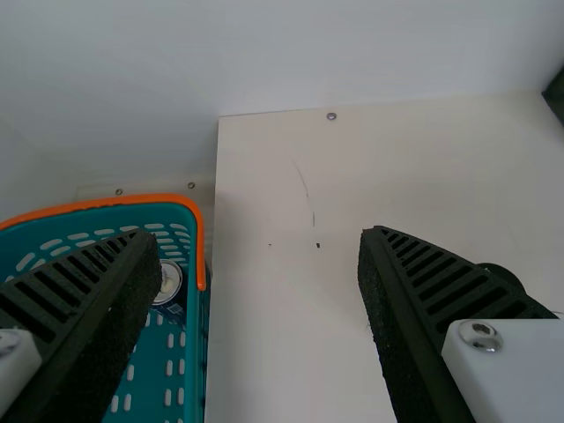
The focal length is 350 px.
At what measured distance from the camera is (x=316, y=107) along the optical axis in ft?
1.69

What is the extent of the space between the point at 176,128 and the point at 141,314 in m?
0.47

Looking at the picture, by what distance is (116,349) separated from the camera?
0.286 ft

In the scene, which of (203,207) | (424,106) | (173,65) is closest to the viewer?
(173,65)

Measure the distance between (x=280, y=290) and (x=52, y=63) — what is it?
39.4 centimetres

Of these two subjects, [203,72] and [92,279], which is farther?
[203,72]

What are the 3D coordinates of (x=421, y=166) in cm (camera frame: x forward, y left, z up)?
(45.4, -18.5, 5.3)

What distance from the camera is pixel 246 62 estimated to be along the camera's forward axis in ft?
1.44

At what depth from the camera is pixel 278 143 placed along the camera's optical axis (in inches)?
19.22

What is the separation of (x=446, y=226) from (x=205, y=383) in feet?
1.06

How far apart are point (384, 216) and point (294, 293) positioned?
146 mm

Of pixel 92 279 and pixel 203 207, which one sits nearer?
pixel 92 279

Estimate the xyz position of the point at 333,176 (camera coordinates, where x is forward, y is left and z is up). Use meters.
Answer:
(0.456, -0.068, 0.039)

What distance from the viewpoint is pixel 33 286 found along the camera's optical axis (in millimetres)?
84

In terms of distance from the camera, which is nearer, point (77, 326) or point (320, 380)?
point (77, 326)

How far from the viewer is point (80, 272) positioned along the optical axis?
0.09m

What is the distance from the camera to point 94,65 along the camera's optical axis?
0.43 metres

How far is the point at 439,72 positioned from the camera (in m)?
0.47

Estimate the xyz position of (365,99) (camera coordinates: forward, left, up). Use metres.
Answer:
(0.503, -0.122, 0.157)

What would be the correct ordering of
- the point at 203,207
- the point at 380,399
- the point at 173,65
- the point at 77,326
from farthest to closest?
the point at 203,207
the point at 173,65
the point at 380,399
the point at 77,326

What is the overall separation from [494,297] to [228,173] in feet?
1.35

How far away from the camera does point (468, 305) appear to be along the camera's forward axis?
79 mm

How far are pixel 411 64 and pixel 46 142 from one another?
0.56m
